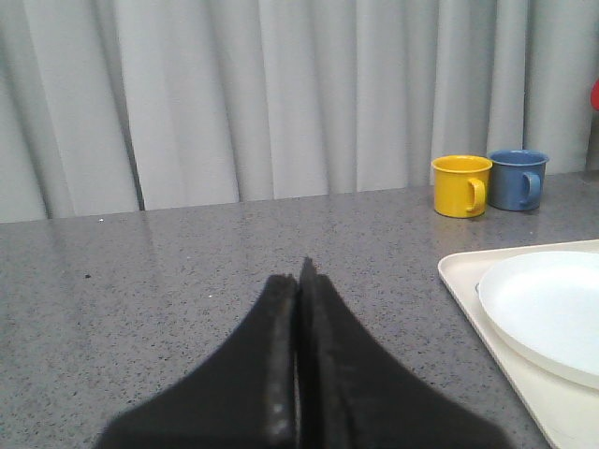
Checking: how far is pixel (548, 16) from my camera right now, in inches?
about 27 in
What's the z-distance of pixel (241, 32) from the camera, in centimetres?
about 68 cm
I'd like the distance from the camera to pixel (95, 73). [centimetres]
about 67 cm
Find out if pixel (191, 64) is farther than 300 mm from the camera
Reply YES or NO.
YES
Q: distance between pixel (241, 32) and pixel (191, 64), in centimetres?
about 9 cm
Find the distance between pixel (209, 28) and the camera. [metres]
about 0.67 m
